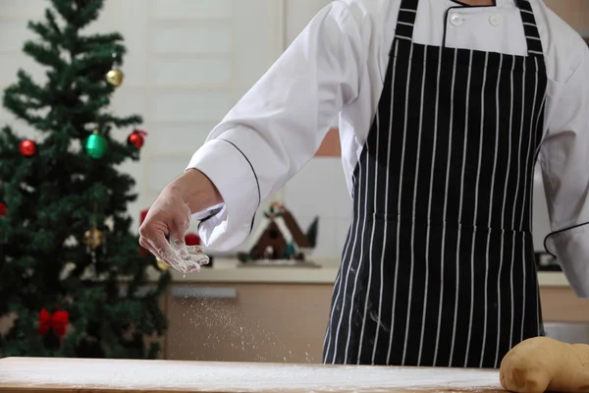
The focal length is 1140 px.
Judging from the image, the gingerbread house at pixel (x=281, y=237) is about 25 cm long.
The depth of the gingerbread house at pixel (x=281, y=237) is 360 cm.
